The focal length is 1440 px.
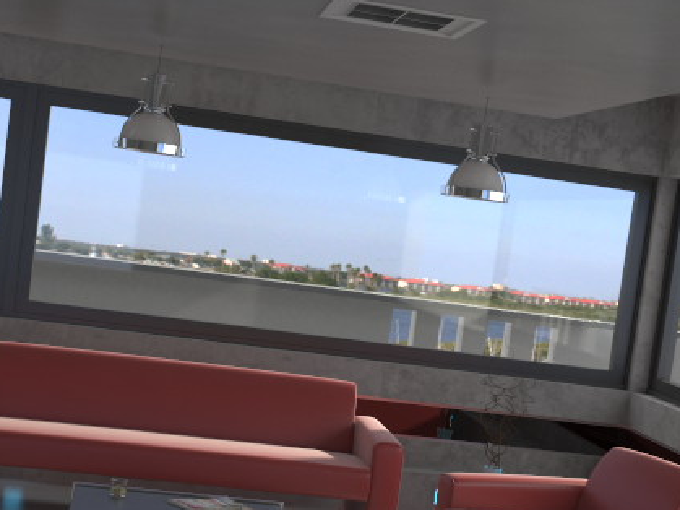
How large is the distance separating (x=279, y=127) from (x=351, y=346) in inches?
60.2

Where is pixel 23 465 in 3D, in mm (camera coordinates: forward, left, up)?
(7704, 1681, -1122)

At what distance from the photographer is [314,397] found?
346 inches

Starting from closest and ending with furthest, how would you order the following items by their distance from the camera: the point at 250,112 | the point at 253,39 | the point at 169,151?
1. the point at 253,39
2. the point at 169,151
3. the point at 250,112

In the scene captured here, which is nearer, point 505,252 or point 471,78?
point 471,78

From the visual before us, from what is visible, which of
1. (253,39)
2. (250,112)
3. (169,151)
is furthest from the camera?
(250,112)

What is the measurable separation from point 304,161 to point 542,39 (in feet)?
13.7

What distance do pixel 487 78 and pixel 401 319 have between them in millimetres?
2947

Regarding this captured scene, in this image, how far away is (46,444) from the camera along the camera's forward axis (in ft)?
25.3

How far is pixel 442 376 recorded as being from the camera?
970cm

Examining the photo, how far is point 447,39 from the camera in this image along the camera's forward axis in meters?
6.02

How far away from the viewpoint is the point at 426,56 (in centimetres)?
665

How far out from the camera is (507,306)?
9895 mm

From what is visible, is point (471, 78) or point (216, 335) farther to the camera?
point (216, 335)

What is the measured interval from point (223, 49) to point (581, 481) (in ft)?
9.55

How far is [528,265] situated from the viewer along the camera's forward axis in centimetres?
990

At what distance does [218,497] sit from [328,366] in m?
2.70

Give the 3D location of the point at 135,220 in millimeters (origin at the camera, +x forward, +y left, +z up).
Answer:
(9561, 1331, 220)

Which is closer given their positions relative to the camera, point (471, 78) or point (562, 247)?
point (471, 78)

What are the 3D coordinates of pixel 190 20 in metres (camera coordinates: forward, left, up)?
(6.59, 0.66, 1.04)

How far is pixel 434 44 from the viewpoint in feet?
20.4

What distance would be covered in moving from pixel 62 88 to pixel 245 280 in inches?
66.4

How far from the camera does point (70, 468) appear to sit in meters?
7.73
